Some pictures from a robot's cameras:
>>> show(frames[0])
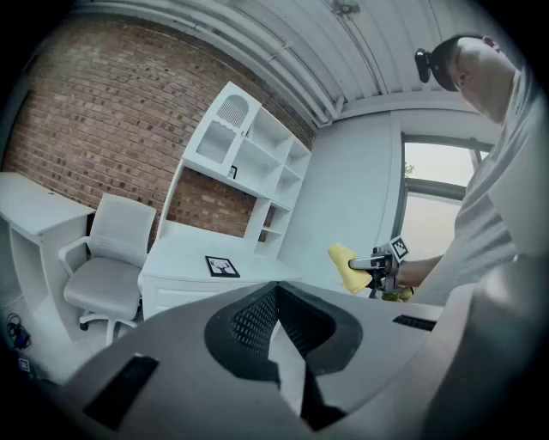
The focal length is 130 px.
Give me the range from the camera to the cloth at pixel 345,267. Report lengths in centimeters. 31.9
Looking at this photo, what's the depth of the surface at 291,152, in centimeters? 131.4
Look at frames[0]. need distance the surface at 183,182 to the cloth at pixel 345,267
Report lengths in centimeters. 115.3
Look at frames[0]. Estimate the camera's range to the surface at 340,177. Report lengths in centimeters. 126.1
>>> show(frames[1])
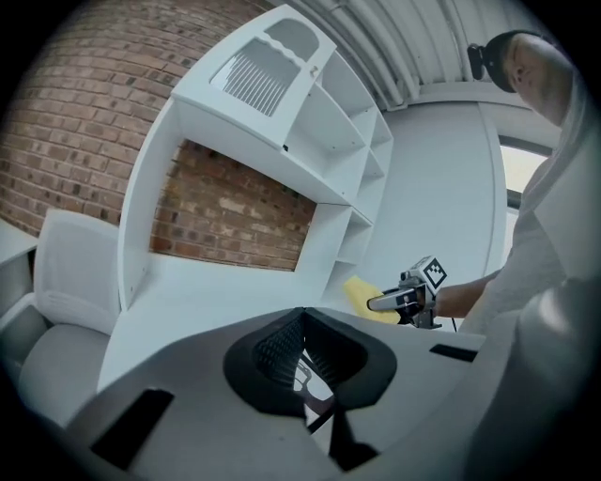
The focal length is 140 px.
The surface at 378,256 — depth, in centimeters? 96.3
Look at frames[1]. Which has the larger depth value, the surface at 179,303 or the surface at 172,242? surface at 172,242
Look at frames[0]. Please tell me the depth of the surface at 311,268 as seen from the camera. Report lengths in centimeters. 121.1
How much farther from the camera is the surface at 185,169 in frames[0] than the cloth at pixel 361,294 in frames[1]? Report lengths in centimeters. 57.8
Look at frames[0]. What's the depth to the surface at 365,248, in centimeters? 94.3
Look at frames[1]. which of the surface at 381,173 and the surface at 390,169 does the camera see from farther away surface at 390,169
